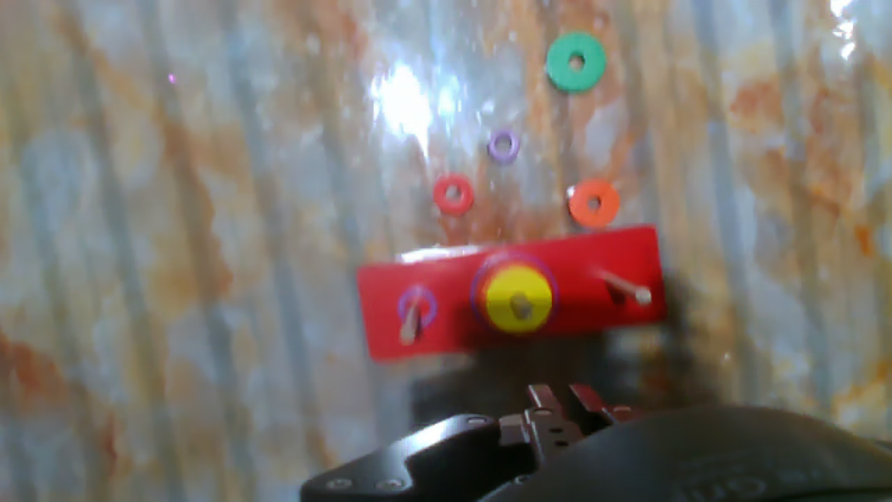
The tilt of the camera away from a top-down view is 6°.
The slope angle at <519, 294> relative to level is 8°.
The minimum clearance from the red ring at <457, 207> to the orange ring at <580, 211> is 2in.
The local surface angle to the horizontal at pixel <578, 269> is 2°.
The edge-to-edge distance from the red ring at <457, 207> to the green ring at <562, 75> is 3in.
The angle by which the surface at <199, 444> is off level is 0°.
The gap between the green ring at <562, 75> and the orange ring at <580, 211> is 2in.
